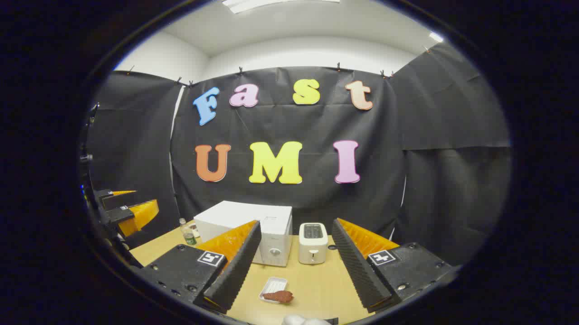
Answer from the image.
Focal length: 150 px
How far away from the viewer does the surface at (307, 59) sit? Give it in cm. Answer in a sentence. The distance between the lens and the surface at (307, 59) is 94.2 centimetres.
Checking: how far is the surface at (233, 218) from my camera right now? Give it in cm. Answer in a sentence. The camera sees the surface at (233, 218) at a depth of 57.0 centimetres.
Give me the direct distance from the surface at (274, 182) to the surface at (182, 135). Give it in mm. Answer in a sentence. The Euclidean distance from the surface at (274, 182) to the surface at (182, 135) measures 912 millimetres.
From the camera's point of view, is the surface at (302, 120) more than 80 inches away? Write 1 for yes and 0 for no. 0
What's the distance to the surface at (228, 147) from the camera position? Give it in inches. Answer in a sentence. The range from the camera to the surface at (228, 147) is 38.1 inches.
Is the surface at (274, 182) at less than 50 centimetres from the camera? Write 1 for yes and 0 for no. 0
